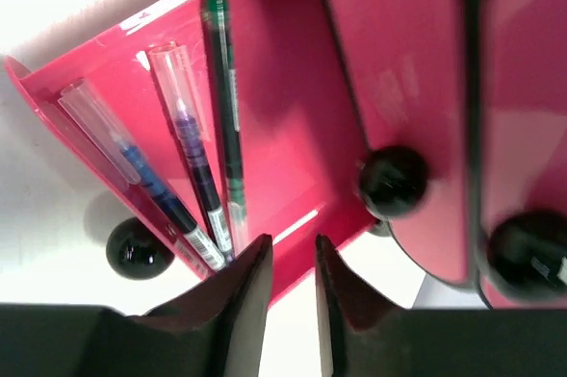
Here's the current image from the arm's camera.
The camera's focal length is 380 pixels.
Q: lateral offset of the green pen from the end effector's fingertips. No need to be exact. Approximately 3 centimeters left.
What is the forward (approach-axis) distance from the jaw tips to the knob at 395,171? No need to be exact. 2 centimeters along the approach axis.
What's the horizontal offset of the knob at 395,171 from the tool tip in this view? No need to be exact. Around 4 centimeters right.
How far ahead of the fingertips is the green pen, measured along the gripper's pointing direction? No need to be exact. That'd be 8 centimeters.
